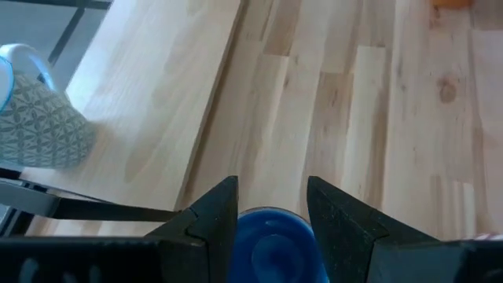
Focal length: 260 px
**Question:** Nudge the blue mug at pixel x=277, y=258 a little leftward in the picture: are the grey-patterned white mug at pixel x=48, y=134 and the blue mug at pixel x=277, y=258 then closer together or further apart?
**Answer:** closer together

**Question:** From the camera's angle, does the blue mug at pixel x=277, y=258 head right if it's pushed away from the grey-patterned white mug at pixel x=48, y=134?
**Answer:** yes

**Question:** If this image loads line by line from the top down, which of the handle at pixel x=27, y=49 or the blue mug at pixel x=277, y=258 appears on screen first?
**Answer:** the handle

**Question:** If a waterline drawn on the image rose steadily from its bottom edge, which of the handle at pixel x=27, y=49 or the grey-patterned white mug at pixel x=48, y=134 would it reach first?
**Answer:** the grey-patterned white mug

**Question:** Which side edge, left or right, could the handle at pixel x=27, y=49 reach only after the longer sideways trip?
**Answer:** right

